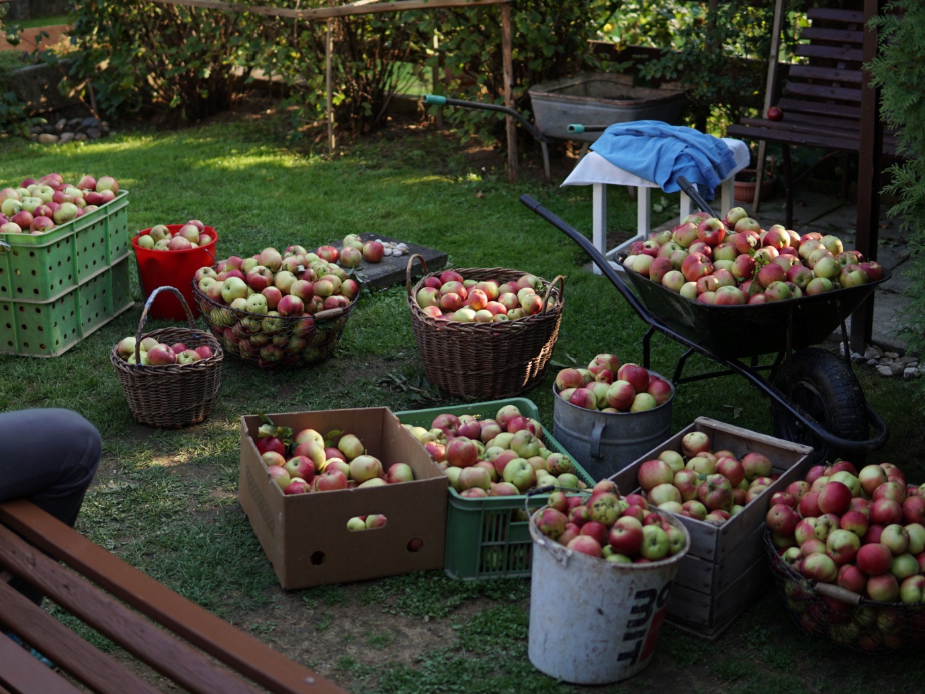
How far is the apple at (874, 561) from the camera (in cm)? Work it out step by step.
Edges: (855, 559), (892, 559)
Physical span ≈ 10.3 cm
Apparent span = 892 − 855 = 37 px
Focal length ≈ 950 px
Distance from the camera = focal length × physical span / apparent span = 950 × 10.3 / 37 = 264.5 cm
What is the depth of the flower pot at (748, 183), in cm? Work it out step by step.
Edges: (735, 182), (778, 182)
Physical span ≈ 32.1 cm
Apparent span = 778 − 735 = 43 px
Distance from the camera = focal length × physical span / apparent span = 950 × 32.1 / 43 = 709.2 cm
